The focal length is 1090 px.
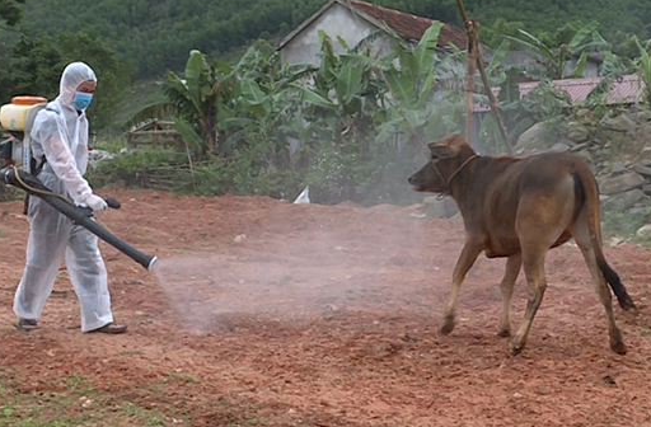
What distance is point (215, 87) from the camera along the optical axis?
23.1 metres

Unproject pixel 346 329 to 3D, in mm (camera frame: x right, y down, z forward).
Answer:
(165, 917, 8597)

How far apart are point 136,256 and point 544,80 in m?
13.2

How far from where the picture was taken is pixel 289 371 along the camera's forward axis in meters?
7.35

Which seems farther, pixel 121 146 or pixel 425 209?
pixel 121 146

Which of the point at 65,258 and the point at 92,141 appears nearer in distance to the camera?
the point at 65,258

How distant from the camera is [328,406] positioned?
6501mm

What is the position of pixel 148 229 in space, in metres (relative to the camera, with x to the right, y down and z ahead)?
(-2.69, 0.24, 16.50)

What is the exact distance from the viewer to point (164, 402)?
6.61m

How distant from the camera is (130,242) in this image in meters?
15.3

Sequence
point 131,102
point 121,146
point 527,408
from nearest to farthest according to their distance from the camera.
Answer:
point 527,408
point 121,146
point 131,102

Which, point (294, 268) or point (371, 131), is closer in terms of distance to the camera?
point (294, 268)

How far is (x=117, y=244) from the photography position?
8229 mm

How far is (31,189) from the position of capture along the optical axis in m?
8.39

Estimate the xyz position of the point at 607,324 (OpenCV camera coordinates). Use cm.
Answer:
(217, 86, 848)

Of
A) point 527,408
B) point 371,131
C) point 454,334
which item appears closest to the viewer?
point 527,408

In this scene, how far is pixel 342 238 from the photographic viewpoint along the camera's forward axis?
15.4 metres

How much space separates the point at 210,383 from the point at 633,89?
1599cm

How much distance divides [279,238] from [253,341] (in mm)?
7090

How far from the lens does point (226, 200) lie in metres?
20.9

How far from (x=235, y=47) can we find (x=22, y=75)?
995 inches

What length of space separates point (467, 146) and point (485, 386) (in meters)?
2.46

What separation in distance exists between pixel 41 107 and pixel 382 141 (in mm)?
12067
